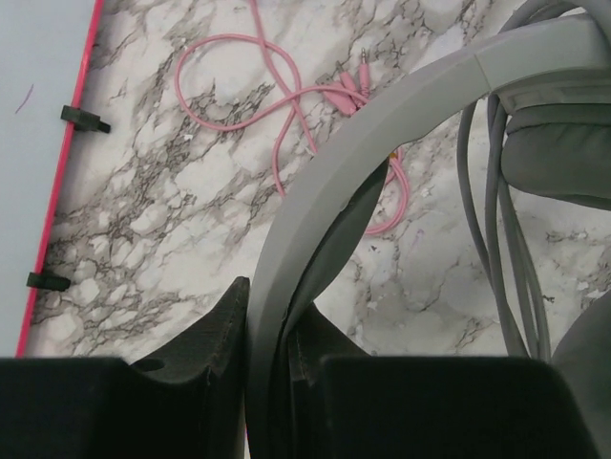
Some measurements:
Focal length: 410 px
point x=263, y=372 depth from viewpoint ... 95 mm.
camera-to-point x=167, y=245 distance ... 373 mm.
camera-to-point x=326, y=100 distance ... 362 mm.
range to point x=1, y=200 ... 342 mm.
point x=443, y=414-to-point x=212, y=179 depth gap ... 340 mm.
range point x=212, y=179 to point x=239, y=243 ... 64 mm.
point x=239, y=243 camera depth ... 362 mm.
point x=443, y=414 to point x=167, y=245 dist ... 367 mm.
